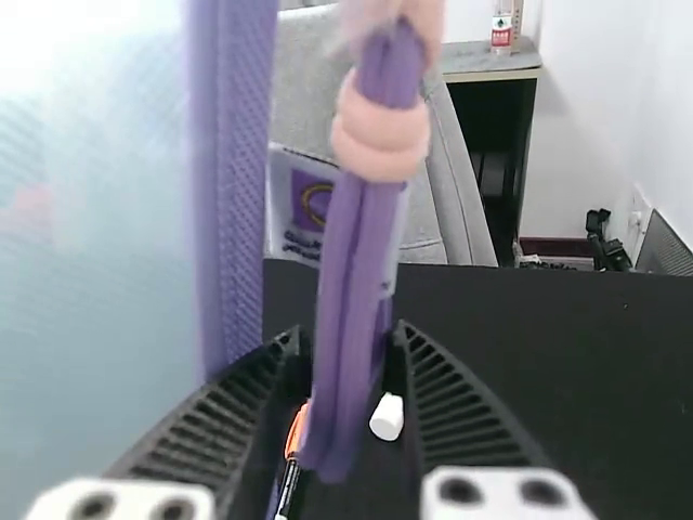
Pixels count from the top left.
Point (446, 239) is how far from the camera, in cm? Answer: ~67.7 cm
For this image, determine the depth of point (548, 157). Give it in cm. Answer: ~161.4 cm
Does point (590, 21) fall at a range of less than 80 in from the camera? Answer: yes
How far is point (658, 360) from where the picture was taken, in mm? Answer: ~340 mm
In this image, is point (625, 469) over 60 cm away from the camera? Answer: no
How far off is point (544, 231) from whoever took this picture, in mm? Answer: ~1727 mm
